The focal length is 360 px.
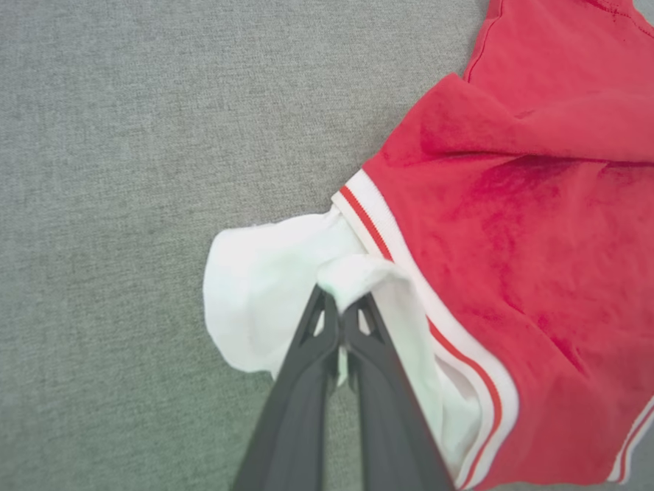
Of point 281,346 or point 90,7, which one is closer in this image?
point 281,346

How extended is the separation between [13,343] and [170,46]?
145 mm

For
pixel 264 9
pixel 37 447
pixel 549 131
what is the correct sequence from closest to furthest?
pixel 37 447 < pixel 549 131 < pixel 264 9

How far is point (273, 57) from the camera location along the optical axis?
18.8 cm

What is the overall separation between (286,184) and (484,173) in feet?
0.302

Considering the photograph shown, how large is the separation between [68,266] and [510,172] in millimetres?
195

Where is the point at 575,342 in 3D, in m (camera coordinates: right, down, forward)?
(0.109, 0.043, 0.154)

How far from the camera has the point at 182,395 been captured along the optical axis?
0.456 ft

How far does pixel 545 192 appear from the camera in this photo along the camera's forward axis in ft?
0.554

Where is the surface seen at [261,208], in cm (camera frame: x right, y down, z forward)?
(-2.9, -1.6, 16.1)

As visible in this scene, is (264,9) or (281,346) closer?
(281,346)

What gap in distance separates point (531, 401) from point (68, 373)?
0.567ft

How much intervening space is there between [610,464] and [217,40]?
0.892ft

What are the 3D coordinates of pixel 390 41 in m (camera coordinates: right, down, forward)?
(0.037, -0.119, 0.203)

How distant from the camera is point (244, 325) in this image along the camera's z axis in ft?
0.442

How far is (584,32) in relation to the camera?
22.5cm

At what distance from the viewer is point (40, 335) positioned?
13.7 centimetres

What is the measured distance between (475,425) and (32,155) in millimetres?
205

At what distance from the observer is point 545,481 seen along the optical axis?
0.145 meters

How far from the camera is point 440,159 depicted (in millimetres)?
161

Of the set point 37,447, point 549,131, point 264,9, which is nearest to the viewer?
point 37,447

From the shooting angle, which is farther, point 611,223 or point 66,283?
point 611,223

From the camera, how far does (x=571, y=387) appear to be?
142 mm
